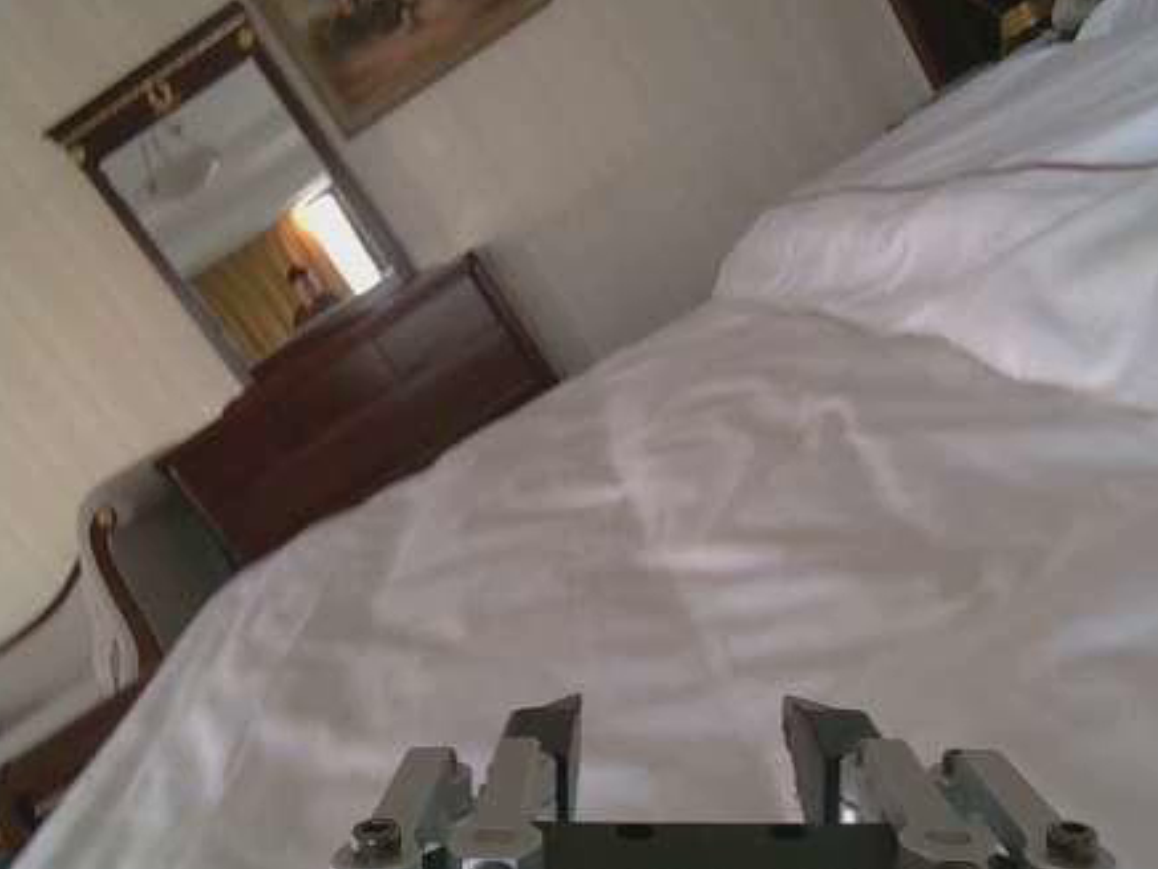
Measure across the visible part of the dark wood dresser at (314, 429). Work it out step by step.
Actual size ≈ 113.4 cm
Edge pixels: (195, 505), (507, 308)
Apparent size = √((507 − 195)² + (505 − 308)²) = 369 px
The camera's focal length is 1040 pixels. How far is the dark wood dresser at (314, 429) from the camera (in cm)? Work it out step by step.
Depth = focal length × actual size ÷ apparent size = 1040 × 113.4 ÷ 369 = 319.6 cm
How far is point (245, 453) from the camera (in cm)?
315.2
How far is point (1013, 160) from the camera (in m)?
0.827
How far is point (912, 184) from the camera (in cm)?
100.7
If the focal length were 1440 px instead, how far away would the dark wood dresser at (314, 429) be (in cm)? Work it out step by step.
Depth = focal length × actual size ÷ apparent size = 1440 × 113.4 ÷ 369 = 442.5 cm
